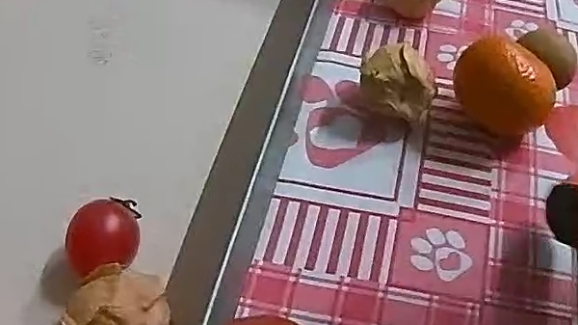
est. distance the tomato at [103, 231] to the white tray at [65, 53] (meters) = 0.113
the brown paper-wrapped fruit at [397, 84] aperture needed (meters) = 0.027
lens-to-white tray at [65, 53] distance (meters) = 0.231
